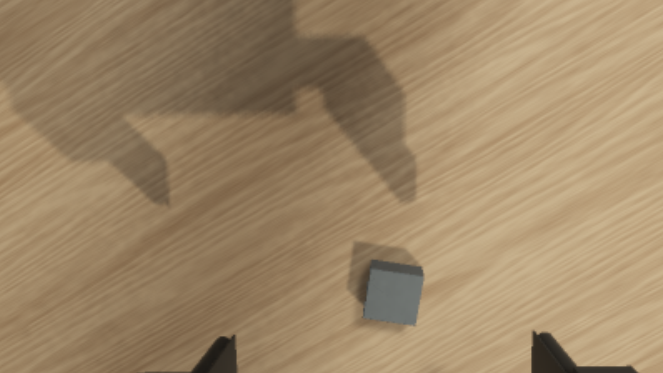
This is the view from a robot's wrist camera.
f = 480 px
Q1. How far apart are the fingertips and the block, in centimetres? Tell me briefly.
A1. That's about 6.0 cm.

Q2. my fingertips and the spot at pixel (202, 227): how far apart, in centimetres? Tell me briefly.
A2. 12.0 cm in a straight line.

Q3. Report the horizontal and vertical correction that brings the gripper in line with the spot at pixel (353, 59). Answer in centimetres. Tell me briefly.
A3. Go 1.4 cm to the left and 11.2 cm up.

